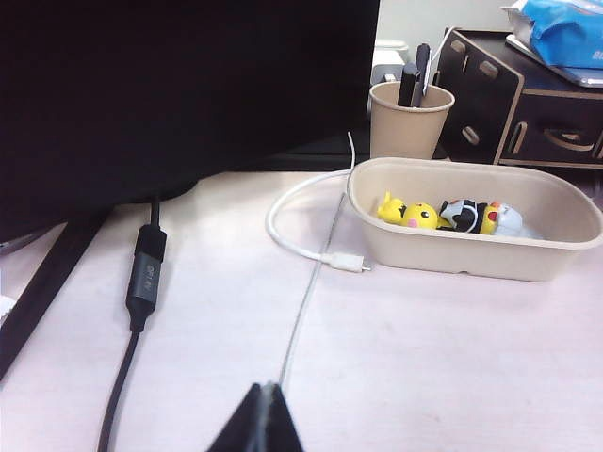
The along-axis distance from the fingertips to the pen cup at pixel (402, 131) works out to 30.5 centimeters.
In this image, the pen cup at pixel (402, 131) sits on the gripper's right.
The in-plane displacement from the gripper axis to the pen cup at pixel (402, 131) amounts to 8.8 centimeters to the right and 2.9 centimeters down.
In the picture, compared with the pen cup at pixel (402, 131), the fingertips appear lower.
